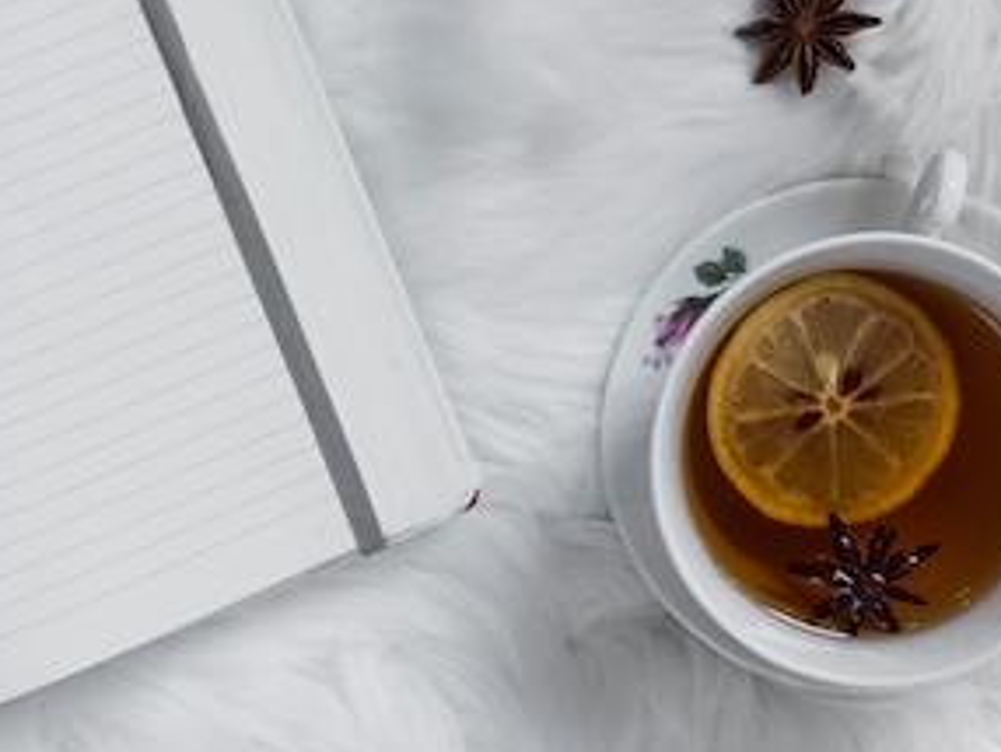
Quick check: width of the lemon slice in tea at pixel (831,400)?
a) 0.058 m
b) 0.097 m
a) 0.058 m
